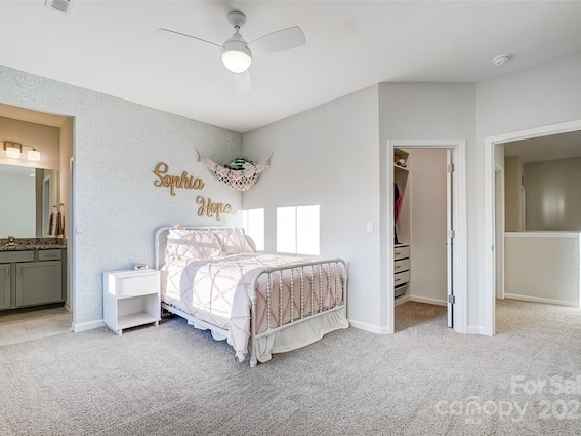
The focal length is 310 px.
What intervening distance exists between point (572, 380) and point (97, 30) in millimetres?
4609

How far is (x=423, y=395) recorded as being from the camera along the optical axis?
216 centimetres

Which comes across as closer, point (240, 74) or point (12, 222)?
point (240, 74)

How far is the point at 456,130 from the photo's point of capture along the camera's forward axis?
345 centimetres

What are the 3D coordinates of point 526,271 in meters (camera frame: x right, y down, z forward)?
(3.80, 0.86, 5.03)

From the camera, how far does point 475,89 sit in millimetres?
3448

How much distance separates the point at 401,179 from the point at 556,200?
4.20m

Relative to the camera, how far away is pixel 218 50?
2.34m

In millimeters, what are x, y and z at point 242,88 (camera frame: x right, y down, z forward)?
(-423, -1131, 2715)

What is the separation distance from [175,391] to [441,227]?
4.24 meters

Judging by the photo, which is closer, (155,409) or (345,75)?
(155,409)

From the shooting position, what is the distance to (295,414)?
195 cm

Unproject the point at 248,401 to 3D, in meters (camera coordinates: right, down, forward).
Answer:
(-0.28, 1.24, 2.10)

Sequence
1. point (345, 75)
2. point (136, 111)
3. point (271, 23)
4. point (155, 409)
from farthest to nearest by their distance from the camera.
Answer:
point (136, 111) > point (345, 75) > point (271, 23) > point (155, 409)

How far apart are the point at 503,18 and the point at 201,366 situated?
12.0 feet

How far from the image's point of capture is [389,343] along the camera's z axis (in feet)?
10.2

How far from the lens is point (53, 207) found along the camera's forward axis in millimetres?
4673

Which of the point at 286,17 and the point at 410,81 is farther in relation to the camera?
the point at 410,81

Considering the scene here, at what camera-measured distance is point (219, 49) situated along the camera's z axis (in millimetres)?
2286

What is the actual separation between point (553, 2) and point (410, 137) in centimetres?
151

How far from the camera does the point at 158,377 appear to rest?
2.44 meters

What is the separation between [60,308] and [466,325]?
17.6 feet

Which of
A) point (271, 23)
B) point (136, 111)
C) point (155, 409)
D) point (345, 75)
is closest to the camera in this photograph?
point (155, 409)
